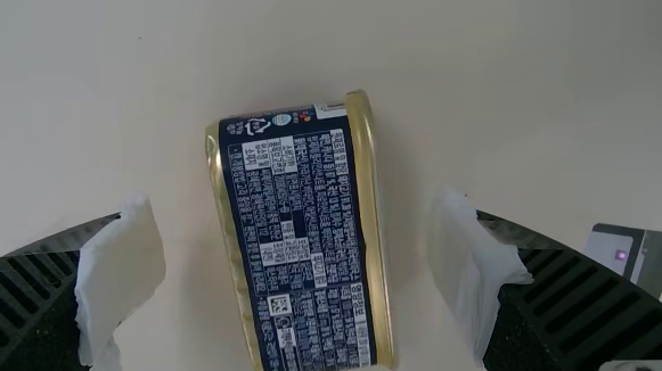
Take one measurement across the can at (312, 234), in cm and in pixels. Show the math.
True span ~ 4.8 cm
Endpoints: (225, 243), (379, 228)
Apparent span = sqrt((379 - 225)**2 + (243 - 228)**2) = 155 px
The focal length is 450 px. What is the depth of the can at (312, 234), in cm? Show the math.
Distance = focal length * true span / apparent span = 450 * 4.8 / 155 = 13.9 cm
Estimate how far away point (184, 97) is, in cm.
17.1
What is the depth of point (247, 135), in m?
0.132
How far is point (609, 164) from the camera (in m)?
0.203
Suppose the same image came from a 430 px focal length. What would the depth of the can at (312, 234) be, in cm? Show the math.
Distance = focal length * true span / apparent span = 430 * 4.8 / 155 = 13.3 cm
